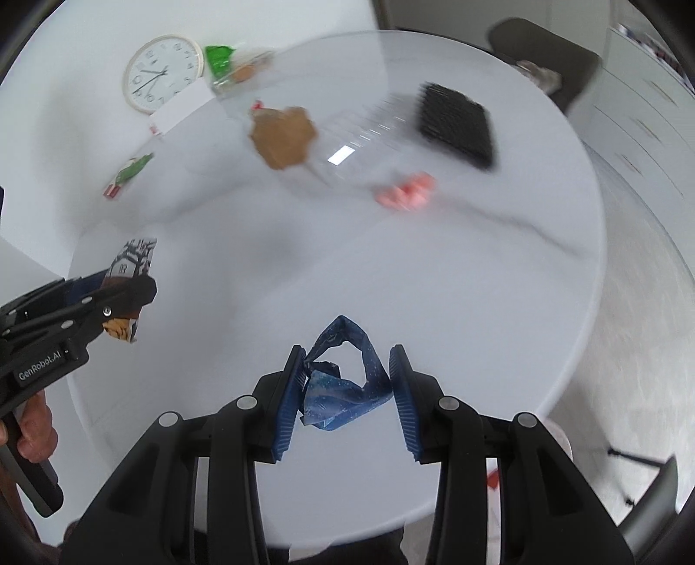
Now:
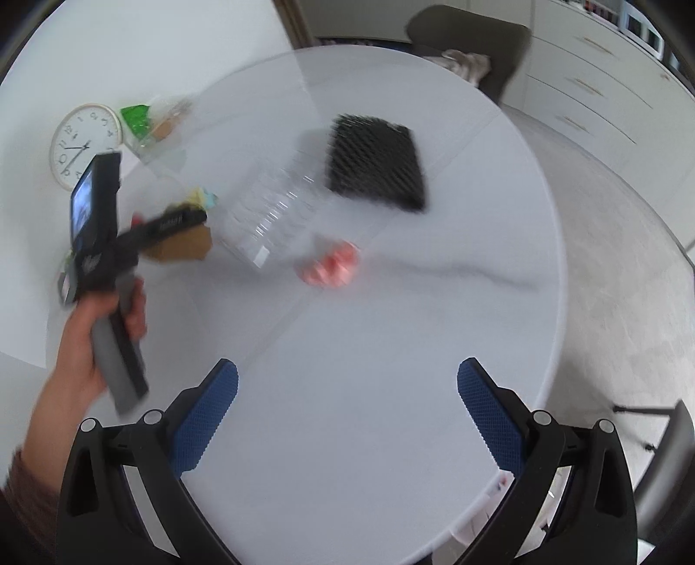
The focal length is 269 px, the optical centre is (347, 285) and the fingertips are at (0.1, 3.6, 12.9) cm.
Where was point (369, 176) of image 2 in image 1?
[450, 131]
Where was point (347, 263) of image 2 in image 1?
[424, 190]
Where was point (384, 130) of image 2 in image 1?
[464, 102]
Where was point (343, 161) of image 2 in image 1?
[430, 114]
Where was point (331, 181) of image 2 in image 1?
[420, 124]
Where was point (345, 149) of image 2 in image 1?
[431, 106]
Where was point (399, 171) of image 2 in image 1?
[475, 135]
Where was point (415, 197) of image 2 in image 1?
[487, 157]
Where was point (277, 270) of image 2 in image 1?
[352, 190]
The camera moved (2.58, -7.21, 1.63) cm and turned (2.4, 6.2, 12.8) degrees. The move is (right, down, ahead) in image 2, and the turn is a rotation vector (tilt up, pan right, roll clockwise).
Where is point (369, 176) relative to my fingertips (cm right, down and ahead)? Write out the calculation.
In image 1: (450, 131)
Lens distortion: too large to triangulate
Estimated depth ≈ 23.6 cm
Right of the camera ≈ 2.1 cm
Down from the camera ≈ -10.3 cm
Offset = (right, down, depth) - fingertips = (2.1, -10.3, 23.6) - (0.1, 3.6, 12.9) = (2.0, -13.9, 10.7) cm
Between the fingers? no
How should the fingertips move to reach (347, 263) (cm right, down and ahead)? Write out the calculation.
In image 1: (424, 190)
Lens distortion: too large to triangulate
Estimated depth ≈ 22.7 cm
Right of the camera = (x - centre x) * depth / focal length = (347 - 347) * 22.7 / 269 = 0.0 cm
Down from the camera = (y - centre y) * depth / focal length = (263 - 285) * 22.7 / 269 = -1.9 cm
Offset = (right, down, depth) - fingertips = (0.0, -1.9, 22.7) - (0.1, 3.6, 12.9) = (-0.1, -5.5, 9.8) cm
Between the fingers? no
